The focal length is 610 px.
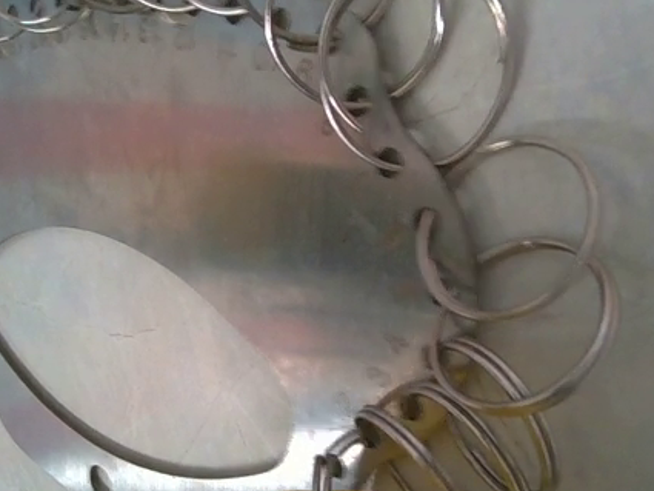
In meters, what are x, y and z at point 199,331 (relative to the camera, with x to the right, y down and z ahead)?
(-0.025, 0.017, 0.115)

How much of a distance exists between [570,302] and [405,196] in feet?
0.084

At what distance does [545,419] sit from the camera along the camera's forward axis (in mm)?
78

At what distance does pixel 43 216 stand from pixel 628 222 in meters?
0.123

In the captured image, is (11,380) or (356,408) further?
(11,380)

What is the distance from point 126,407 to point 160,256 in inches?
1.54

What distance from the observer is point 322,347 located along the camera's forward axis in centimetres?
9.7

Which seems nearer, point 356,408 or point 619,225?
point 619,225

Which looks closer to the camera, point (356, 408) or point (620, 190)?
point (620, 190)

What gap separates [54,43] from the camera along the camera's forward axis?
128 millimetres

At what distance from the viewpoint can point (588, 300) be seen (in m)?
0.073

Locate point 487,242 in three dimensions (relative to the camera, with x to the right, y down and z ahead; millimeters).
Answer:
(21, 0, 80)

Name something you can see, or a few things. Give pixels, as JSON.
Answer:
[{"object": "grey metal keyring", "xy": [211, 217]}]

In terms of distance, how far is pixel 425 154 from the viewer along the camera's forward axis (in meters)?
0.083

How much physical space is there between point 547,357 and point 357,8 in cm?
5.4

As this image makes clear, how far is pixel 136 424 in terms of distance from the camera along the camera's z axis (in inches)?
5.17

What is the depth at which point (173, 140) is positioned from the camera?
0.366 ft

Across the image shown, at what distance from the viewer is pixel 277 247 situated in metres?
0.100
